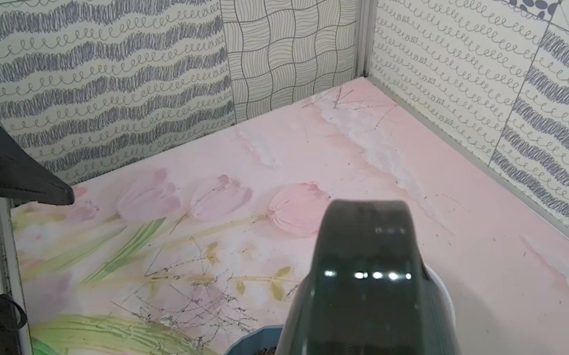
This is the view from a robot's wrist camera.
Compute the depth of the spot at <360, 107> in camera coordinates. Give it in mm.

806

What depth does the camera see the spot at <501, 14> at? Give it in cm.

55.6

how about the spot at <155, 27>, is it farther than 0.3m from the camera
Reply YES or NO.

YES.

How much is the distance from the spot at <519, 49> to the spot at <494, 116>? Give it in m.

0.124

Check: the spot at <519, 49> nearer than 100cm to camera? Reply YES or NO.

YES.

